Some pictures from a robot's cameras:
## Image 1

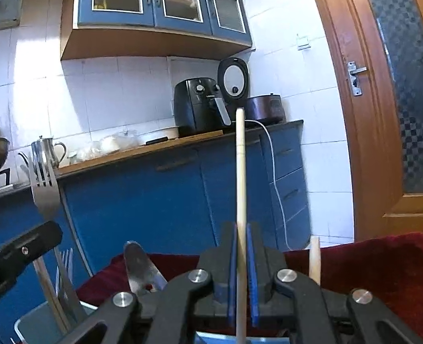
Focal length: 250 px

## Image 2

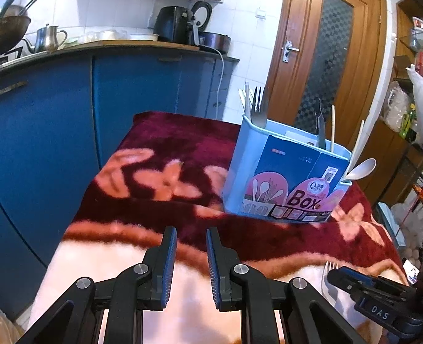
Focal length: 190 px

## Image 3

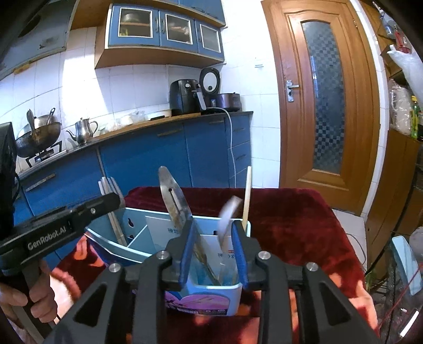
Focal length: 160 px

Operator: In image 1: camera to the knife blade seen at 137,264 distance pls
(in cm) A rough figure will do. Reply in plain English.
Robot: In camera coordinates, the knife blade seen at 137,264 has a depth of 12 centimetres.
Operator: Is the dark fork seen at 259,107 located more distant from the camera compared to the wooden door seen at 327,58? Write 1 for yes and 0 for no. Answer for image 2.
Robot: 0
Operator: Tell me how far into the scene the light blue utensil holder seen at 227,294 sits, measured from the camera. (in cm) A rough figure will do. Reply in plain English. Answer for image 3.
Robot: The estimated depth of the light blue utensil holder seen at 227,294 from the camera is 13 centimetres.
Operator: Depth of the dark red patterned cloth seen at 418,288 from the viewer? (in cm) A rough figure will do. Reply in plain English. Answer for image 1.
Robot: The camera sees the dark red patterned cloth seen at 418,288 at a depth of 18 centimetres.
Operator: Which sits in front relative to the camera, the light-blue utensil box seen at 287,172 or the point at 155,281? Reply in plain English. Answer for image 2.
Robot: Comparing the light-blue utensil box seen at 287,172 with the point at 155,281, the nearer to the camera is the point at 155,281.
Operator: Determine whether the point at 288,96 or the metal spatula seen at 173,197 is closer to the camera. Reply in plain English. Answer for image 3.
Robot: When the point at 288,96 and the metal spatula seen at 173,197 are compared by distance to the camera, the closer is the metal spatula seen at 173,197.
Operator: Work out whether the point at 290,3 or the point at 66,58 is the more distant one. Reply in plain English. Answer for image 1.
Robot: Of the two, the point at 290,3 and the point at 66,58, the farther is the point at 290,3.
